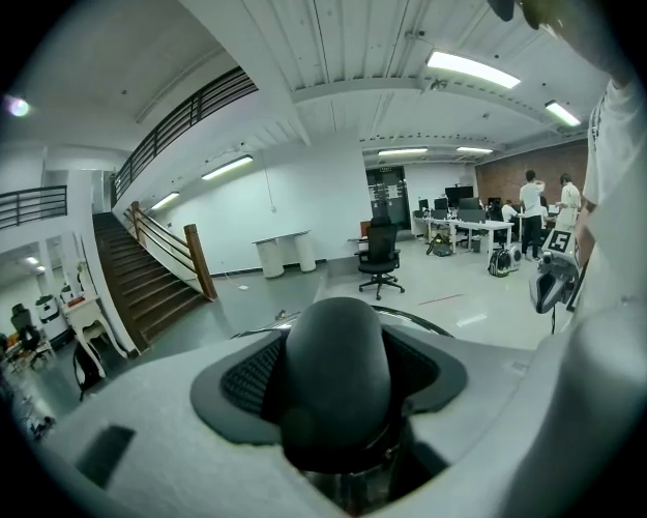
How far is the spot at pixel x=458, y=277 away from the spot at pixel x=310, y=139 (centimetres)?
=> 367.3 centimetres or so.
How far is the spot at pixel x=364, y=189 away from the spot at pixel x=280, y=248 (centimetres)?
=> 210.9 centimetres or so.
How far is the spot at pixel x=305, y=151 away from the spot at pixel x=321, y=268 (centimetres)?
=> 234.3 centimetres or so.
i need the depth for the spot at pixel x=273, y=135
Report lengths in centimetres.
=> 230.6 centimetres from the camera.
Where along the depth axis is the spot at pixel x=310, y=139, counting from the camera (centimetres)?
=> The depth is 261.9 centimetres.
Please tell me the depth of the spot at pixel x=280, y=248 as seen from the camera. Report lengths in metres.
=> Estimated at 3.259 metres.
